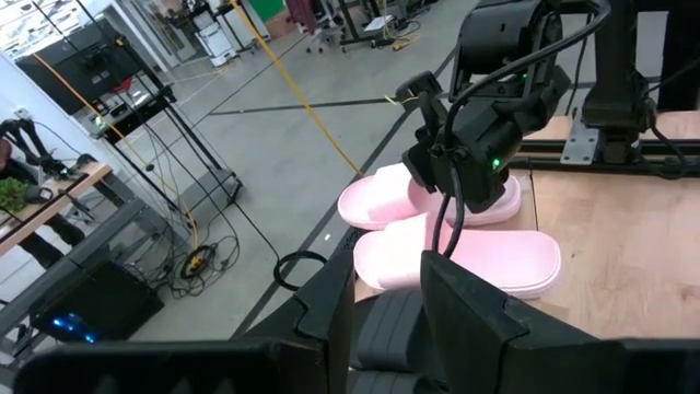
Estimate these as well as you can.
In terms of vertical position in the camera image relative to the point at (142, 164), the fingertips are further down.
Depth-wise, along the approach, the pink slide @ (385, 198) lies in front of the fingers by 40.9 centimetres.
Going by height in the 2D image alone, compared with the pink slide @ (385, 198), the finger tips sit lower.
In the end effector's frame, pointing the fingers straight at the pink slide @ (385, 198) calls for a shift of 3.8 centimetres right and 12.5 centimetres down.
